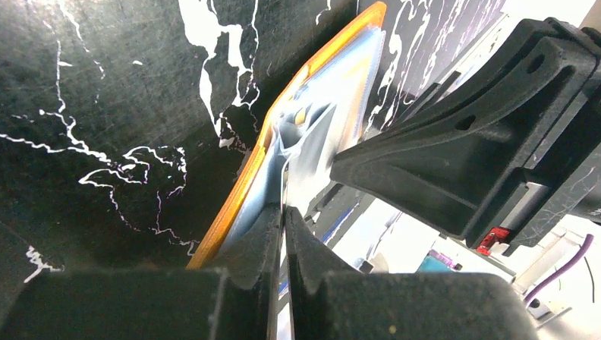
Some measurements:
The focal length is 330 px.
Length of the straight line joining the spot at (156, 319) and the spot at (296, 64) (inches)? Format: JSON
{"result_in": 4.8}

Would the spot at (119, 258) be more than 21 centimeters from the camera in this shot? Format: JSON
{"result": false}

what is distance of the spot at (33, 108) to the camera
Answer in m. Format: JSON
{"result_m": 0.066}

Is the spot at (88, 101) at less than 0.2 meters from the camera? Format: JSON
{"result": true}

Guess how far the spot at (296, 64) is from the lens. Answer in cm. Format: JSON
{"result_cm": 13.7}

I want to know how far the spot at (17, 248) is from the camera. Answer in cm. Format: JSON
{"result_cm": 7.9}

